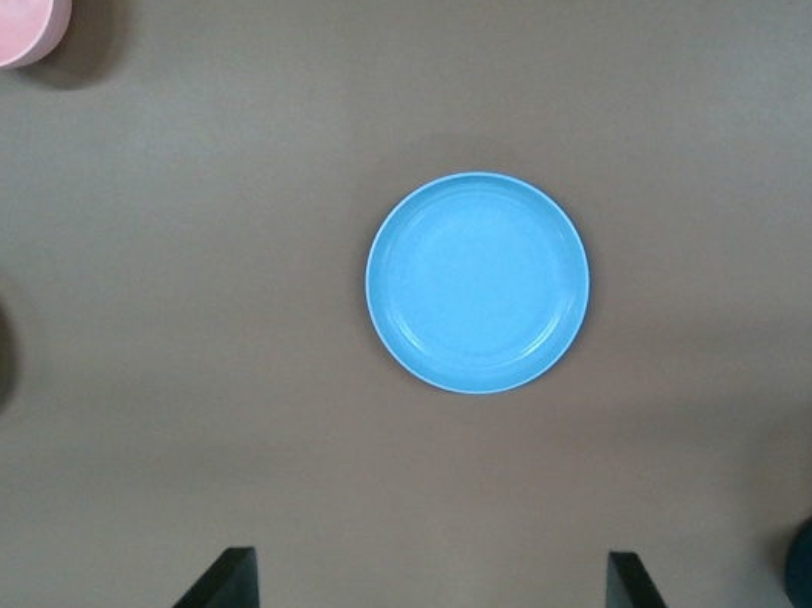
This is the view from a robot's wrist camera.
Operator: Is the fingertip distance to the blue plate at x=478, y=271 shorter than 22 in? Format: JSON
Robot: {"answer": true}
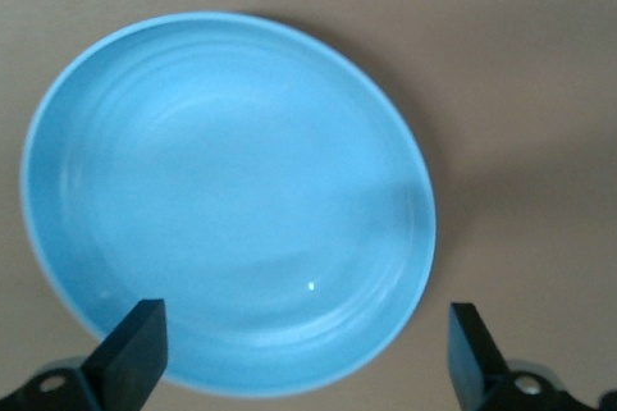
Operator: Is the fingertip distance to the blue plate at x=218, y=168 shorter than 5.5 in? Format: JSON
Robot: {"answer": true}
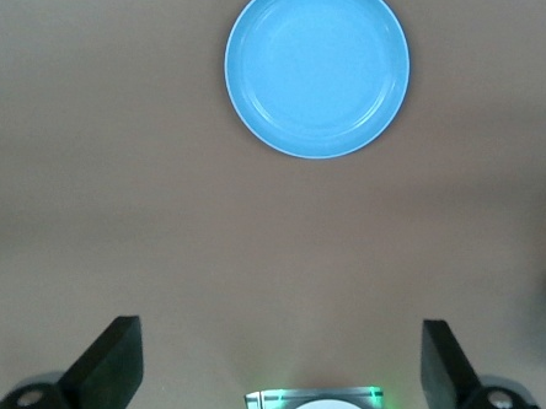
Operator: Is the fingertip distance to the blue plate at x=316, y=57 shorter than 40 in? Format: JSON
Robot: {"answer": true}
